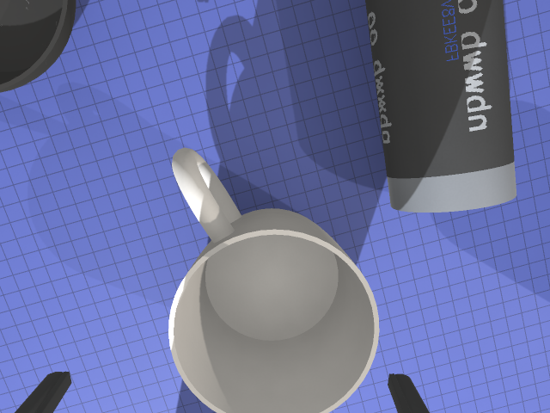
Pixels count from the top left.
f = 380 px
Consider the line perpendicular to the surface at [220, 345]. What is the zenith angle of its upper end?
87 degrees.
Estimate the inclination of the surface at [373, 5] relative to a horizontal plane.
81 degrees.
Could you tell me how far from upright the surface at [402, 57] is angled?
39 degrees.
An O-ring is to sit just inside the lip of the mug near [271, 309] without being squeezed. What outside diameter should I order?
3.0 inches.
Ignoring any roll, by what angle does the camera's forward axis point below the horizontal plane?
81 degrees.
